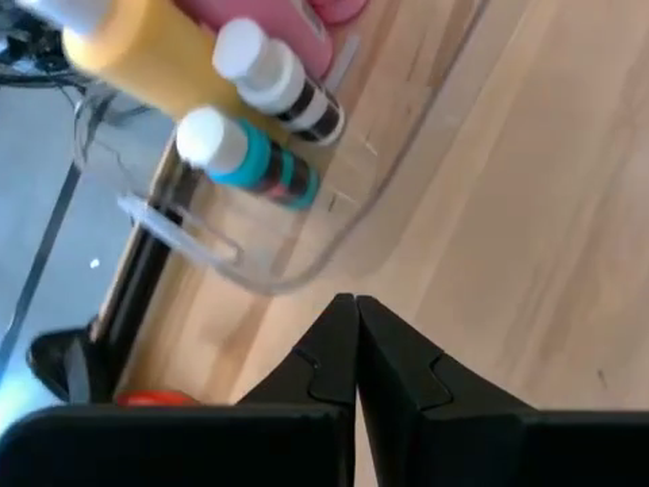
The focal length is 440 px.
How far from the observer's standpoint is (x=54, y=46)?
127.9cm

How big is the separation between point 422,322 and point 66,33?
8.76 inches

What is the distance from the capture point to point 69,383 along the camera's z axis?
30.9 cm

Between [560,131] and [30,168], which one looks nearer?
[560,131]

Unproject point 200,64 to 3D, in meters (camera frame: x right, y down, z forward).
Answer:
(-0.059, -0.085, 0.207)

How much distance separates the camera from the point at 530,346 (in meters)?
0.228

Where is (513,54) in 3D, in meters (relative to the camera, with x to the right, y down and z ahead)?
(0.107, -0.107, 0.249)

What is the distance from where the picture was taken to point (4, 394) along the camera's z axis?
173.2 centimetres

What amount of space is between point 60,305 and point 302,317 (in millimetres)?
1702

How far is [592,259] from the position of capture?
0.222 m

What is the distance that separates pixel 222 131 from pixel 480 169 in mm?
144

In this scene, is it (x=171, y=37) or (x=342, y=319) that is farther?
(x=171, y=37)

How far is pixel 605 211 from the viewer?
22.2cm

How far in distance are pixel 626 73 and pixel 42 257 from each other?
1.999 meters

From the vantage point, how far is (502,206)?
0.242 meters

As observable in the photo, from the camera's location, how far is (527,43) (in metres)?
0.246

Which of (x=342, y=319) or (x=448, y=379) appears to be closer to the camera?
(x=448, y=379)
